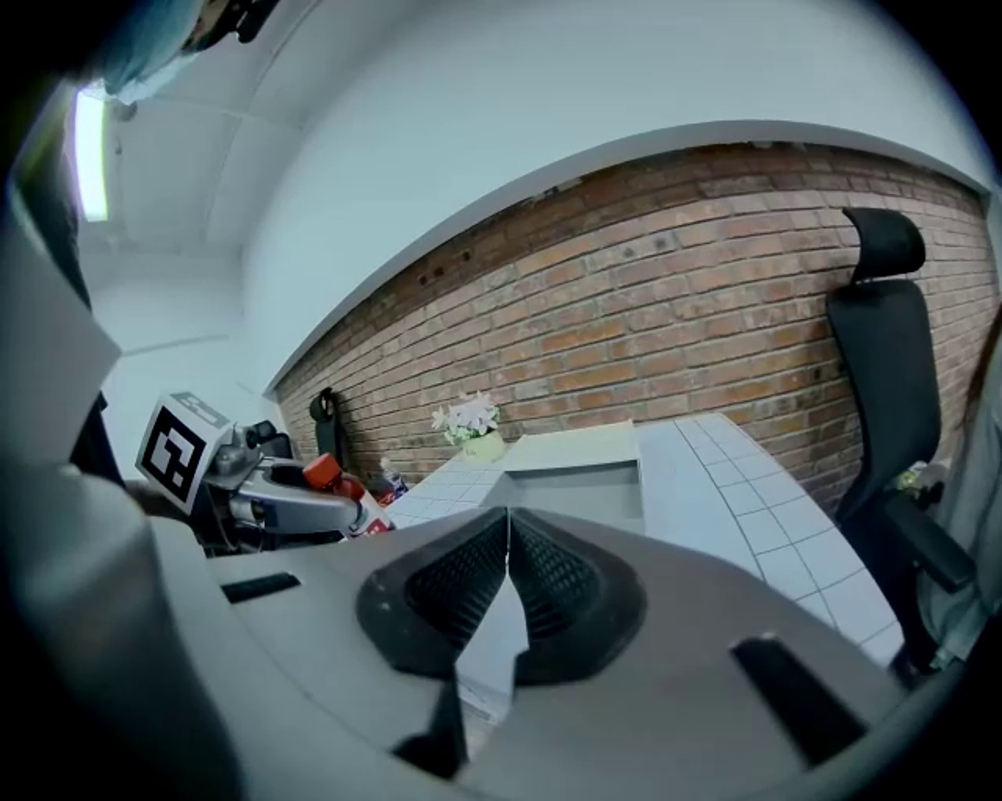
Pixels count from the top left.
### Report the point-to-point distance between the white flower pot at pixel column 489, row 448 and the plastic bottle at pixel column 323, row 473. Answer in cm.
50.6

